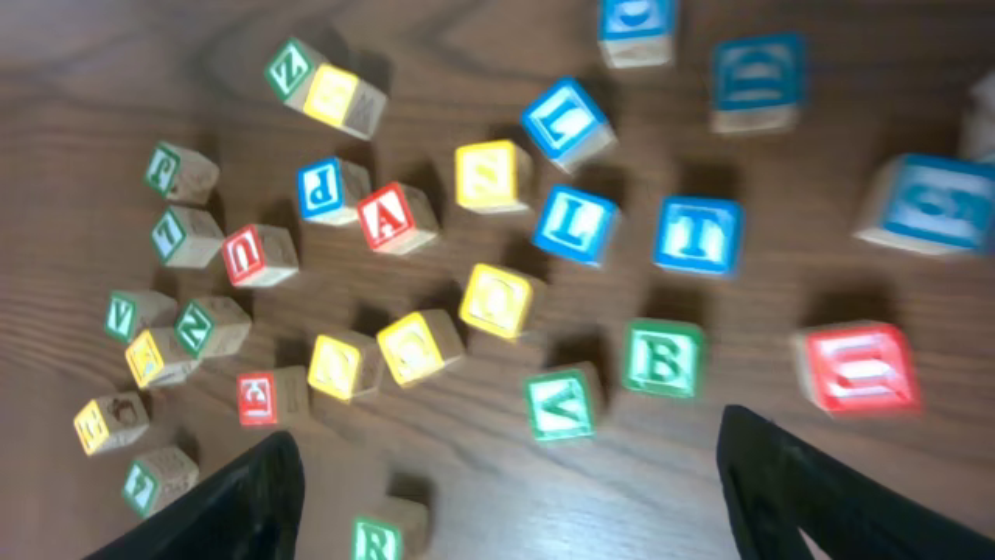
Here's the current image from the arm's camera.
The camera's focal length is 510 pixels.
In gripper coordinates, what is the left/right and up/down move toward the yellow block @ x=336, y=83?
Left: 3.5 inches, up: 2.1 inches.
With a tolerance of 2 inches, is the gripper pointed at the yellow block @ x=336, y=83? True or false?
False.
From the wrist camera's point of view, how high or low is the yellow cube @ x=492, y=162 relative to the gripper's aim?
Up: 0.8 inches.
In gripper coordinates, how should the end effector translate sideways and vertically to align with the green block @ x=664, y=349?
Right: 2.9 inches, down: 1.8 inches.
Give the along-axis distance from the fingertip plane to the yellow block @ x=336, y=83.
9.2 inches.
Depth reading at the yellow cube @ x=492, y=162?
9.8 inches.
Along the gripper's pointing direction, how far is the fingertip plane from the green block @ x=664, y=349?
4.4 inches.
